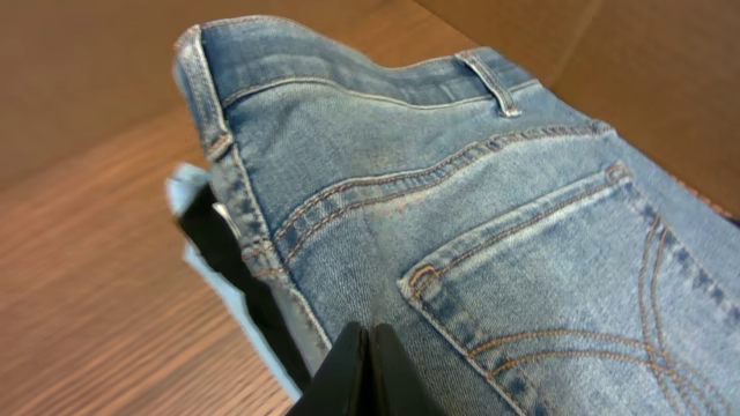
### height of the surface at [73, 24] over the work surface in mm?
Approx. 77 mm

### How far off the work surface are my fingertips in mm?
Approx. 96 mm

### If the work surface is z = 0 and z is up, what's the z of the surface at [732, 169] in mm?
Approx. 26 mm

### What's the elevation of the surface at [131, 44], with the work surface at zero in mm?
Approx. 55 mm

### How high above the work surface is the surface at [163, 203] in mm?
Approx. 0 mm

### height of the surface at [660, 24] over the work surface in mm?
Approx. 72 mm

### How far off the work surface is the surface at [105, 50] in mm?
Approx. 58 mm

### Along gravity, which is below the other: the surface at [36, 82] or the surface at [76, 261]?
The surface at [76, 261]

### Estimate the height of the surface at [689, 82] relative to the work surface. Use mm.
Approx. 54 mm

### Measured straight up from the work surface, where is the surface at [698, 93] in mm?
Approx. 52 mm

